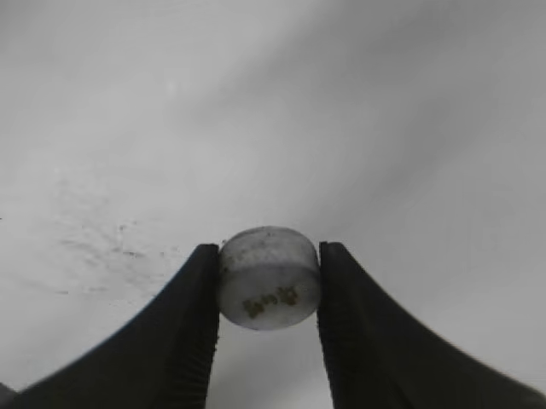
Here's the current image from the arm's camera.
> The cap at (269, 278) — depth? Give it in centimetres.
Roughly 10.8 cm.
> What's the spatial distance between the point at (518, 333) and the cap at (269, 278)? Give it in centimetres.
Roughly 27.5 cm.
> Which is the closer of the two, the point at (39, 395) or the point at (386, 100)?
The point at (39, 395).
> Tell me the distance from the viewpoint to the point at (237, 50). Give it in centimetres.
Roughly 23.0 cm.
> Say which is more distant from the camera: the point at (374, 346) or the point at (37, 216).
The point at (37, 216).
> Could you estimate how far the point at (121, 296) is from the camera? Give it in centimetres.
Roughly 27.6 cm.
